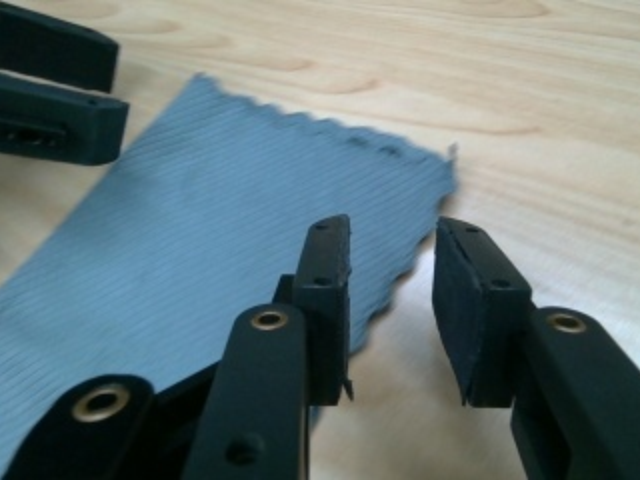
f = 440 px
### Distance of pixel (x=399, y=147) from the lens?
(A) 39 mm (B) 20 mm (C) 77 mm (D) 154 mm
D

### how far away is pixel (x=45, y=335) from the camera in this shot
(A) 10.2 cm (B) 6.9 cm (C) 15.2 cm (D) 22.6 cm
C

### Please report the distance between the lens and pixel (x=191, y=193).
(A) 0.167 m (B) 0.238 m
A

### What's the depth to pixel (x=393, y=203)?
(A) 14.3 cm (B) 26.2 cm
A

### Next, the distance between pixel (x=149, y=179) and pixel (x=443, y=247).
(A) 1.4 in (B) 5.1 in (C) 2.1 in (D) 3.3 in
B

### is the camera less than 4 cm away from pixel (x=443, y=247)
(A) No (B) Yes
A

